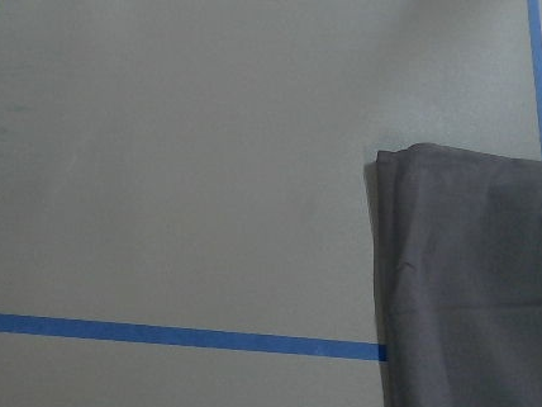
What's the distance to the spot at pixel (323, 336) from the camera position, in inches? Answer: About 14.2 inches
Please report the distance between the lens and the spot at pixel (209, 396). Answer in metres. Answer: About 0.340 metres
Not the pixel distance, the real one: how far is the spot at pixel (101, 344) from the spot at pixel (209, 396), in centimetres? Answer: About 6.8 centimetres
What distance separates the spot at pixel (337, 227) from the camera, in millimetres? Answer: About 383 millimetres
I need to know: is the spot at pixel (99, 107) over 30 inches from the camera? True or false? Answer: False
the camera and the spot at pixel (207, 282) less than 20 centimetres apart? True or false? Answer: False
